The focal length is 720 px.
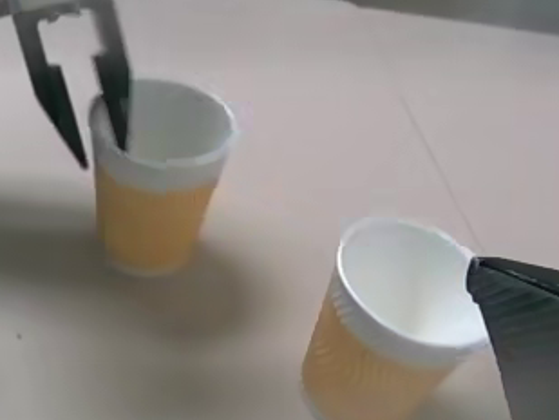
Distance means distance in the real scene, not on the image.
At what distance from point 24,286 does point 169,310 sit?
0.247 feet

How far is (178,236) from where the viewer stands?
1.192 ft

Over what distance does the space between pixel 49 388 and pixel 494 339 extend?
0.839 feet

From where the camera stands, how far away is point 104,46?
0.310 metres

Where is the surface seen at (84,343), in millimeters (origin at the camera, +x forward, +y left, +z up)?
(334, 94, -64)

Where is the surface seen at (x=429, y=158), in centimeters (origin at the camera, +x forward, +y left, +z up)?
(53.9, -10.6, 3.7)

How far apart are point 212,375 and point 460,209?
9.14 inches

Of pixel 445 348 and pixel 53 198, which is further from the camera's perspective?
pixel 53 198

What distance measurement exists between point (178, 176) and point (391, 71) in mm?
351

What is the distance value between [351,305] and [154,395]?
0.339 feet

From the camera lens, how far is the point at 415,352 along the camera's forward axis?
29.7cm

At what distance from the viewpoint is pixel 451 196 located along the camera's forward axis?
0.510 m

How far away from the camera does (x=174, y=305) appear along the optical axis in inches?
14.48

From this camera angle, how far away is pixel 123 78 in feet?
1.048

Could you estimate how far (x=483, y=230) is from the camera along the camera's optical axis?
49.0 centimetres

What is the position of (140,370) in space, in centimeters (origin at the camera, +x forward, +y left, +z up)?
(33.4, 6.6, -7.7)

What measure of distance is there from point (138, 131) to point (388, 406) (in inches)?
7.26

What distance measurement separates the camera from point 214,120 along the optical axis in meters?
0.365

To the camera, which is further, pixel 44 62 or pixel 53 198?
pixel 53 198

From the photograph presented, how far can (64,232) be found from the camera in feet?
1.252
